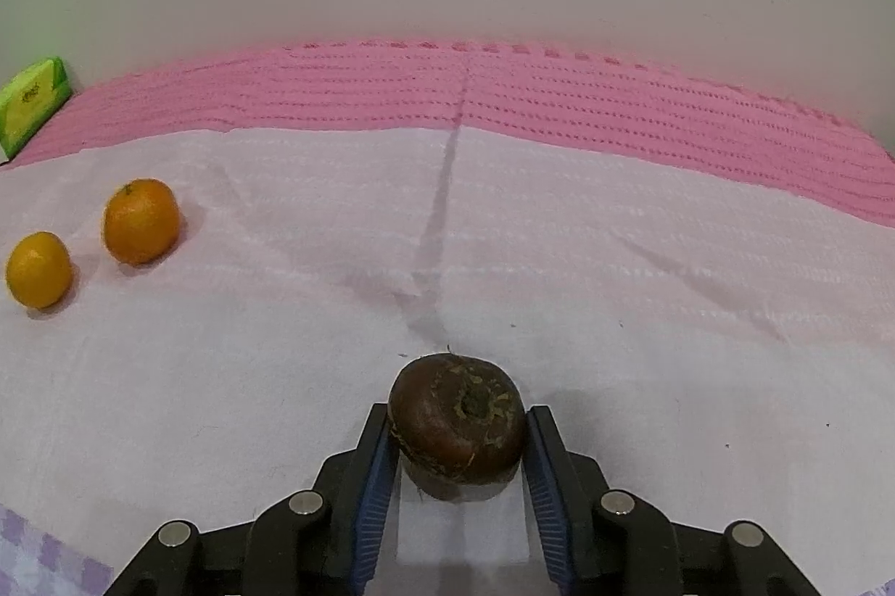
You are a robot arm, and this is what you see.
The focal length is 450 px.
The span of the dark brown wrinkled round fruit from edge to edge is 3.3 cm.
Seen from the camera, the dark brown wrinkled round fruit lies at a depth of 9.9 cm.
